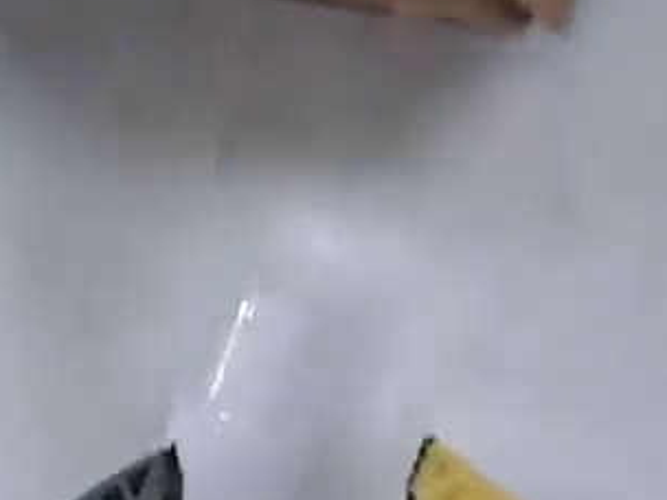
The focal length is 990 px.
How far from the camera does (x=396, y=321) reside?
16.5cm

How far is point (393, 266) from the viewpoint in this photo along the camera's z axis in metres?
0.162

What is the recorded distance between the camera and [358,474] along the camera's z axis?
17.4 centimetres

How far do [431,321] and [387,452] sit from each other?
2.6 cm

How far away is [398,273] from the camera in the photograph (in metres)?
0.162

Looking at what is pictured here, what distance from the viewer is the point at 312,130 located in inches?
6.28

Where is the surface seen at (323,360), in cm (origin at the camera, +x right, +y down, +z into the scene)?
(-0.2, 1.9, 17.0)

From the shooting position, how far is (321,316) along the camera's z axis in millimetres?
168

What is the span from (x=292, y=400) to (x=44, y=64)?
72 mm

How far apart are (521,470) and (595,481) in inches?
0.47

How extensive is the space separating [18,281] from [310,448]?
6.3cm

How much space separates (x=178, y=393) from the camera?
179mm

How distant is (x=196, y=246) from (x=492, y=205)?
0.051 metres

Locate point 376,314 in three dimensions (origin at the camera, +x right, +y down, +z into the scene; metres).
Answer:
(0.007, 0.011, 0.165)

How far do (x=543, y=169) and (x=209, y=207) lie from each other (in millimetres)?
55

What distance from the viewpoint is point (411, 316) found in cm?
16.4

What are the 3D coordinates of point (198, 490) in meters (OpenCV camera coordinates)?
(-0.026, 0.046, 0.184)

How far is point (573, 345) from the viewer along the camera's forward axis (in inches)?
6.22
